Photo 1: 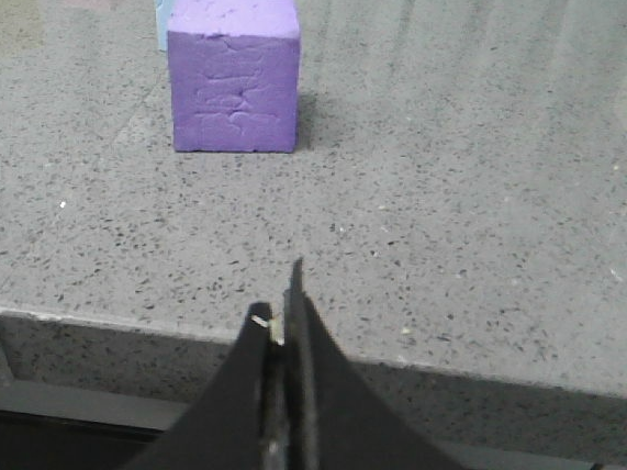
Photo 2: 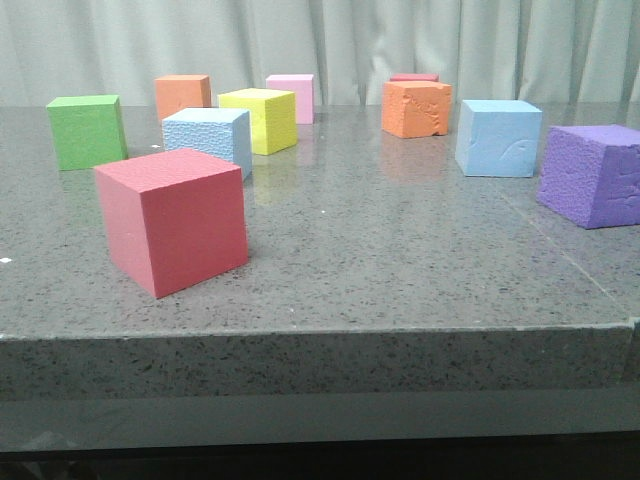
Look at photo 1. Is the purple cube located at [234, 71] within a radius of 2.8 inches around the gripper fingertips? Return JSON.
{"result": false}
